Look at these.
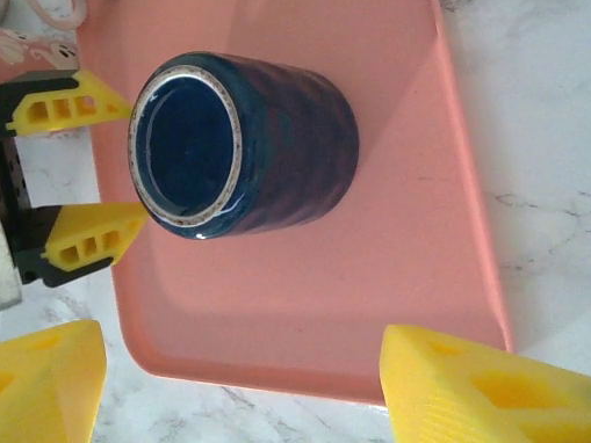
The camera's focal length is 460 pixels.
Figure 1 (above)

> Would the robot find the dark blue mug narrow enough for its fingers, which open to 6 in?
Yes.
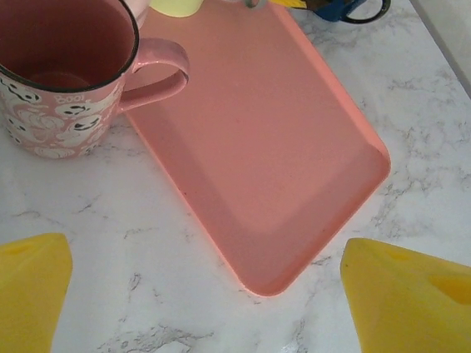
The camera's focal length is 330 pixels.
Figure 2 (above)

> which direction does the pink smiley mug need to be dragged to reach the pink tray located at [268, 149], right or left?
Right.
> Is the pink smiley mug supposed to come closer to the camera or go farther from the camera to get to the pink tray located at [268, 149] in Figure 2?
Farther.
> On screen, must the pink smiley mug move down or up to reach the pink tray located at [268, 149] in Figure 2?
Down.
